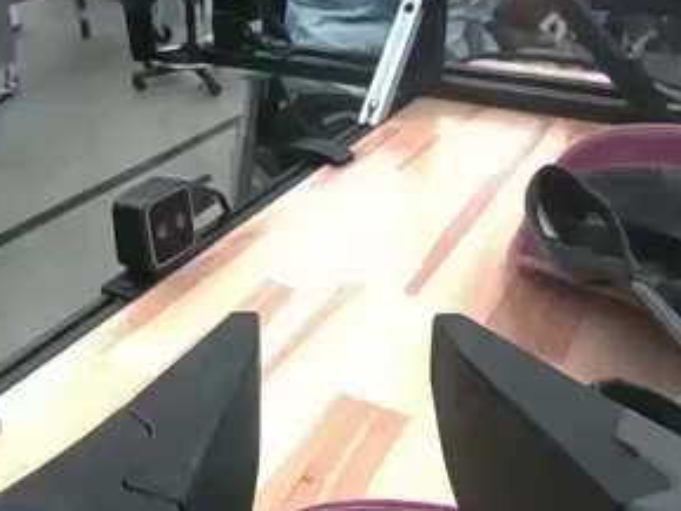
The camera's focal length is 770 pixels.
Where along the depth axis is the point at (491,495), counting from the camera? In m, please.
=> 0.086 metres.
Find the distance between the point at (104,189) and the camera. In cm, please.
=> 253.7 centimetres.
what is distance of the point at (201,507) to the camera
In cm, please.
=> 6.3 centimetres.
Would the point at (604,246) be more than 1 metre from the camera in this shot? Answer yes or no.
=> No.
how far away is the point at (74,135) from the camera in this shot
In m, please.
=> 2.994 metres.
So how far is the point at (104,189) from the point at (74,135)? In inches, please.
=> 23.4 inches.
